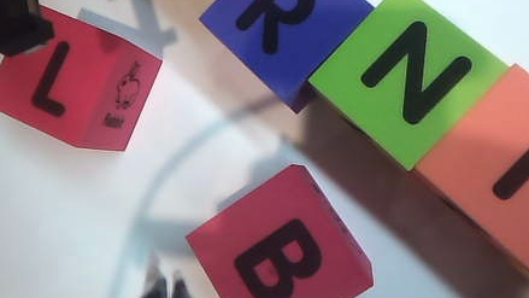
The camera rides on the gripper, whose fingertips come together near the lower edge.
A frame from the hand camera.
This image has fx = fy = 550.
The lateral offset of the green block @ [363, 76] from the gripper fingertips is 6 centimeters right.
Relative to the camera, the orange block @ [516, 163] sits at a depth of 19 centimeters.
The forward offset of the green block @ [363, 76] from the gripper's fingertips along the gripper's pointing direction is 11 centimeters.
Along the tool axis, the purple block @ [286, 12] sits beyond the tool tip by 14 centimeters.
Only counting the approach direction, the orange-red block @ [80, 88] is forward of the fingertip plane by 13 centimeters.
